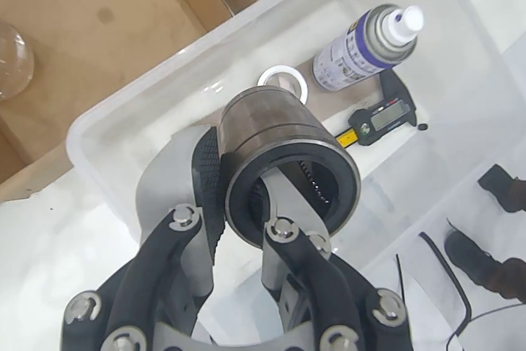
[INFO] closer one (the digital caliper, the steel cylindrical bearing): The steel cylindrical bearing.
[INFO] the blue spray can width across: 4.1cm.
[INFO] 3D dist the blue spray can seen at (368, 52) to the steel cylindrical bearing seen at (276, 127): 13.2cm.
